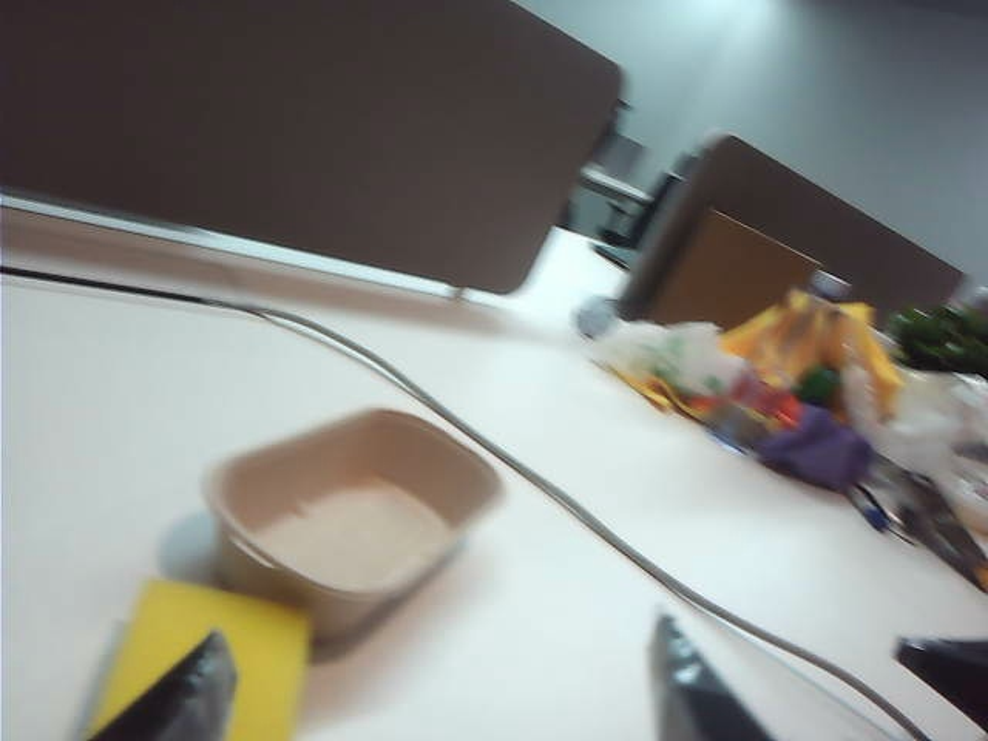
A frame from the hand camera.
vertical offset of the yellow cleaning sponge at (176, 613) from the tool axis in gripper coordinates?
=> 4.7 in down
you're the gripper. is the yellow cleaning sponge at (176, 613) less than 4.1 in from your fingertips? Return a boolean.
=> False
